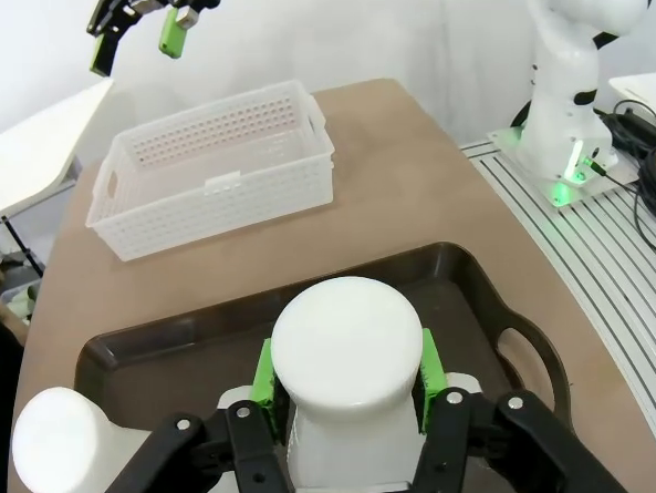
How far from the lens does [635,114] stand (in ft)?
2.501

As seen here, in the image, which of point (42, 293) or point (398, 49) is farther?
point (398, 49)

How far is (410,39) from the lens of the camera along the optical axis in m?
1.100

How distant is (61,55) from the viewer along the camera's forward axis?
2.793ft

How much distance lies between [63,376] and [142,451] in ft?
1.135

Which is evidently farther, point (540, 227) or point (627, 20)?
point (540, 227)

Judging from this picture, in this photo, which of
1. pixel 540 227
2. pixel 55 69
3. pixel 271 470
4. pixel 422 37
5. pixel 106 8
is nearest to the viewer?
pixel 271 470

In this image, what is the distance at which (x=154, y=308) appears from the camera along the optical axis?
387mm

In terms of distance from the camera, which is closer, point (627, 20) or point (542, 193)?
point (627, 20)

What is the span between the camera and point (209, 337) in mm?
346

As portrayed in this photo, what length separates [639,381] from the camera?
38.4 cm

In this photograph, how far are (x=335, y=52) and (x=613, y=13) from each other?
82.3 centimetres

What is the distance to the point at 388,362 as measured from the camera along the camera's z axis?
0.375ft

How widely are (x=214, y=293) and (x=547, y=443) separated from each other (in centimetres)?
35.4

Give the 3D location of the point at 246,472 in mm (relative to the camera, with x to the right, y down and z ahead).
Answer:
(-19, 52, 82)

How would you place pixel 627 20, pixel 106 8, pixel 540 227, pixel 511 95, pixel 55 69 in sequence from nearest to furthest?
pixel 106 8, pixel 627 20, pixel 540 227, pixel 55 69, pixel 511 95

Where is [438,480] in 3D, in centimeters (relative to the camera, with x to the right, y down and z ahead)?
(2.4, 5.0, 7.4)

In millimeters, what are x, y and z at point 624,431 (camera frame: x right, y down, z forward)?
(236, 148, 233)

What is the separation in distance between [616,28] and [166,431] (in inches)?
26.01

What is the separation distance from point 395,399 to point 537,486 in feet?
0.162

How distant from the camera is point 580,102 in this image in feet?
1.846

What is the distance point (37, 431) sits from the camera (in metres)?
0.119

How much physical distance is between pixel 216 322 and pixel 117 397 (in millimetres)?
120
